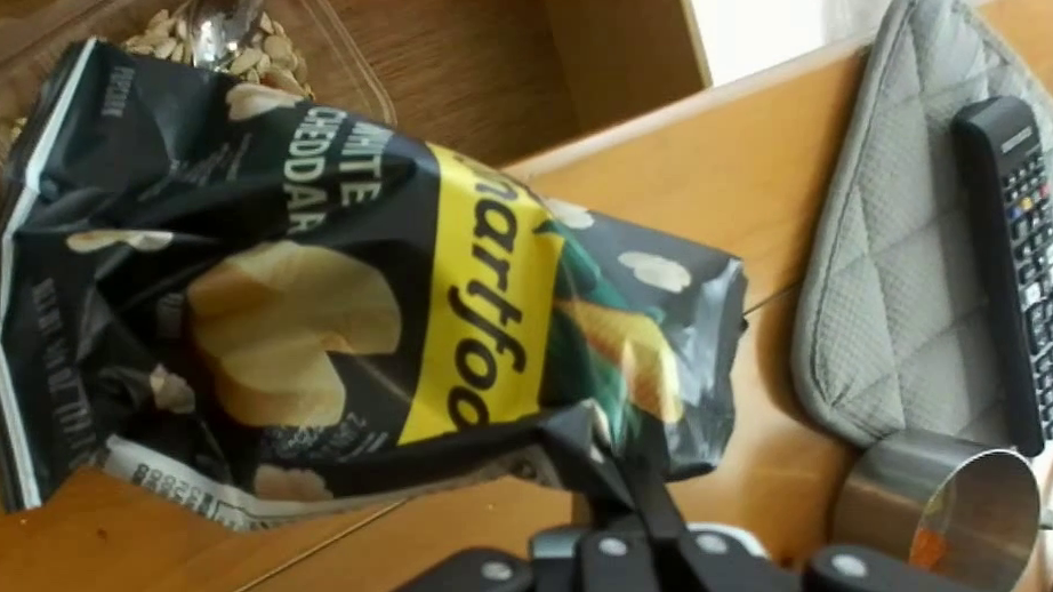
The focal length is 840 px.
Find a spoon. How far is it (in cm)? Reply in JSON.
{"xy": [210, 29], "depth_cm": 42.7}
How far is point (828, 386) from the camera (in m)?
0.35
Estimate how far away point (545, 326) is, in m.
0.15
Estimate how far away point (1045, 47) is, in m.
0.43
